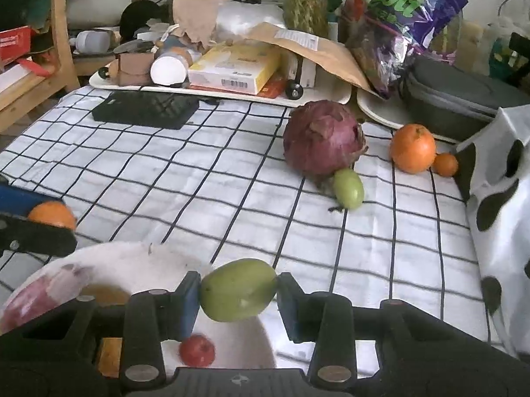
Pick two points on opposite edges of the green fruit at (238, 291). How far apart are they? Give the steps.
Physical size ~ 2.5 cm
Opposite edges: (231, 262), (246, 317)
Size in pixels = sqrt((246 - 231)**2 + (317 - 262)**2) = 57 px
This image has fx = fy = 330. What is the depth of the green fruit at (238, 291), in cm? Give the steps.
Distance = focal length * physical size / size in pixels = 330 * 2.5 / 57 = 14.5 cm
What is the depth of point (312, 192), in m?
0.31
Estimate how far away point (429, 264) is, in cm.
23.9
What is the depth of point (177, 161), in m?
0.35
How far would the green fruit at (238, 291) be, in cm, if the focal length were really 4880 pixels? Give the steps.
Distance = focal length * physical size / size in pixels = 4880 * 2.5 / 57 = 214.0 cm
